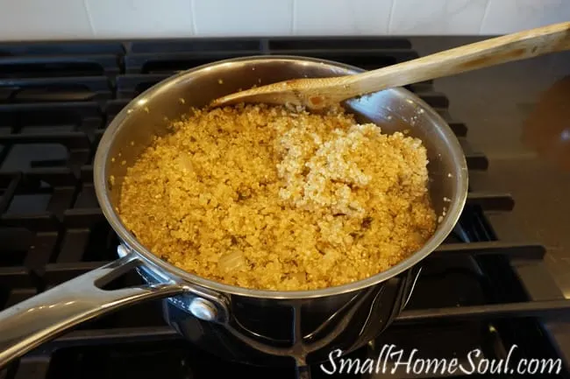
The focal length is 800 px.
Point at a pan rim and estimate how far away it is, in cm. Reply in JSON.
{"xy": [277, 294], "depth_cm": 41.0}
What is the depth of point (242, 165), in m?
0.54
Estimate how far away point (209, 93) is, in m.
0.57
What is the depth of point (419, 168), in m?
0.53
